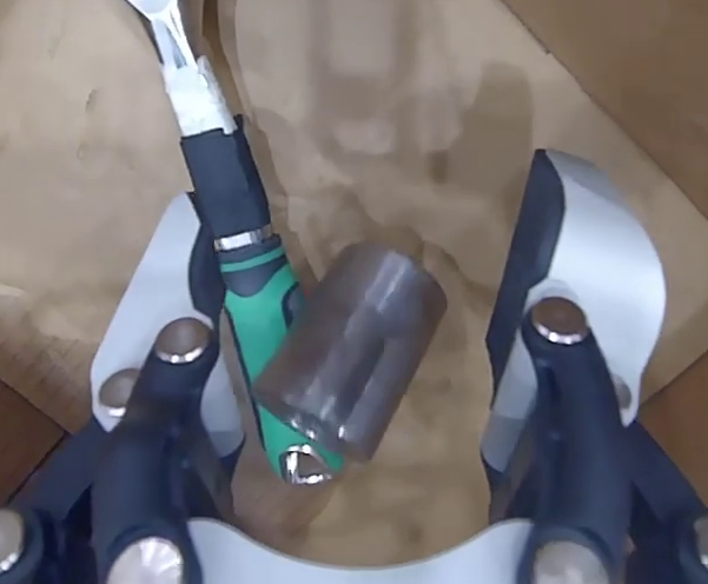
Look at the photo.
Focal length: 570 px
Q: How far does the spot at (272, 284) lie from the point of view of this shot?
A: 168mm
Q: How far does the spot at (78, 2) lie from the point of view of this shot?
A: 164mm
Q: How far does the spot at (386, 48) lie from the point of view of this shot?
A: 162mm
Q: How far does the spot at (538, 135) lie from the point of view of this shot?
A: 171mm
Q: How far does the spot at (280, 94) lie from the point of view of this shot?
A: 171mm
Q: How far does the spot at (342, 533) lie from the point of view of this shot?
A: 240mm
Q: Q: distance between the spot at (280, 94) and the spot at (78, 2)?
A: 69mm
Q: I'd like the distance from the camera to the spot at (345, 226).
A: 189mm
